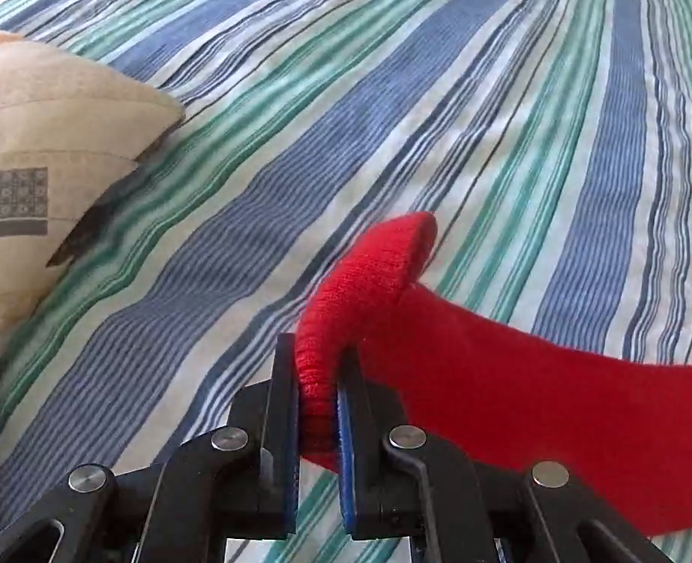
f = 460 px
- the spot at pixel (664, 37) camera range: 54 cm
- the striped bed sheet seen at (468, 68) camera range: 37 cm
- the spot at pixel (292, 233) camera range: 27 cm
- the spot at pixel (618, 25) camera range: 52 cm
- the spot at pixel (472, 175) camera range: 31 cm
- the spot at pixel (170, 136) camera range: 29 cm
